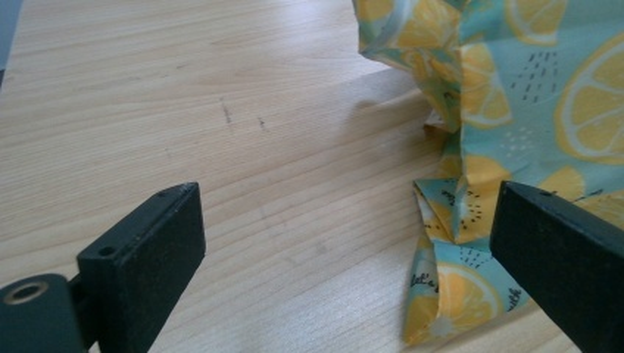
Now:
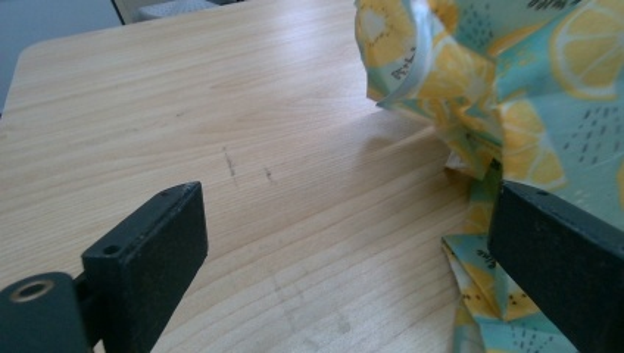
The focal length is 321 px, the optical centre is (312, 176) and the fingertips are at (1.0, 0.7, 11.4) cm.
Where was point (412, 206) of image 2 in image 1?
[392, 156]
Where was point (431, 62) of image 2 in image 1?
[409, 11]
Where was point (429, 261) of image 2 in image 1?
[400, 201]
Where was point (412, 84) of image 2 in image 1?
[391, 32]
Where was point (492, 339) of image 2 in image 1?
[443, 254]
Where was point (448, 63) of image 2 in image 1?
[424, 13]
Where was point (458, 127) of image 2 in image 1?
[435, 79]
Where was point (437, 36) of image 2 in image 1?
out of view
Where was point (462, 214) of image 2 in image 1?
[435, 164]
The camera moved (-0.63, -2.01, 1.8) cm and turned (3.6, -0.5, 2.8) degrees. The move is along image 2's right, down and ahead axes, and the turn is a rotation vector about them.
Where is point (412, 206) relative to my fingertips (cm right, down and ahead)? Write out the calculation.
Match in image 1: (392, 156)
Lens distortion: small
With the camera's turn undone = (392, 156) rotated by (-3.6, 0.5, -2.8) degrees = (394, 172)
Shift in y = 172 - 206 = -34 px
Pixels from centre = 172 - 176 = -4 px
Depth = (focal length * move down - pixels from centre * move ahead) / shift = (321 * (-2.01) - (-4) * 1.8) / (-34) = (-645.21 - (-7.2)) / (-34) = -638.01 / (-34) = 18.8 cm
Right of the camera = (x - centre x) * depth / focal length = (412 - 312) * 18.8 / 321 = 5.9 cm
Down from the camera = (y - centre y) * depth / focal length = (206 - 176) * 18.8 / 321 = 1.8 cm
Offset = (right, down, depth) - fingertips = (5.9, 1.8, 18.8) - (1.0, 0.7, 11.4) = (4.9, 1.1, 7.4) cm
Is that point where the fingertips would close? no
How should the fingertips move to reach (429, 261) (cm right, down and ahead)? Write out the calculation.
Match in image 1: (400, 201)
Lens distortion: small
With the camera's turn undone = (400, 201) rotated by (-3.6, 0.5, -2.8) degrees = (405, 217)
Shift in y = 217 - 261 = -44 px
Pixels from centre = 217 - 176 = 41 px
Depth = (focal length * move down - pixels from centre * move ahead) / shift = (321 * (-2.01) - 41 * 1.8) / (-44) = (-645.21 - 73.8) / (-44) = -719.01 / (-44) = 16.3 cm
Right of the camera = (x - centre x) * depth / focal length = (429 - 312) * 16.3 / 321 = 5.9 cm
Down from the camera = (y - centre y) * depth / focal length = (261 - 176) * 16.3 / 321 = 4.3 cm
Offset = (right, down, depth) - fingertips = (5.9, 4.3, 16.3) - (1.0, 0.7, 11.4) = (4.9, 3.6, 4.9) cm
Is that point where the fingertips would close? no
